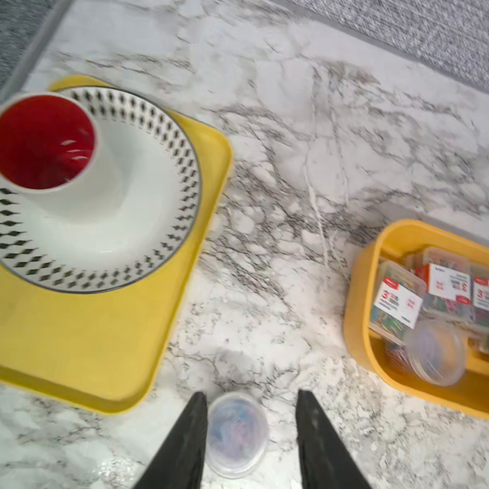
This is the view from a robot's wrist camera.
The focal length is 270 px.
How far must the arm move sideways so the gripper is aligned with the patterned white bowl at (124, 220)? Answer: Left by 13.0 centimeters
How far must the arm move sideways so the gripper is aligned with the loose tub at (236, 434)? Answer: Left by 1.0 centimeters
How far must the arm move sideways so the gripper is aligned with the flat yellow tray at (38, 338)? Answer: Left by 19.8 centimeters
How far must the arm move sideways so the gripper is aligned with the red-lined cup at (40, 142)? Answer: Left by 18.4 centimeters
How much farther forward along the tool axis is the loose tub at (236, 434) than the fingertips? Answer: 7.6 centimeters
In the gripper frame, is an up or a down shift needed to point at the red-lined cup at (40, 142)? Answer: Up
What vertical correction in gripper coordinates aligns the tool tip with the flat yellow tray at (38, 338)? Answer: Down by 9.9 centimeters
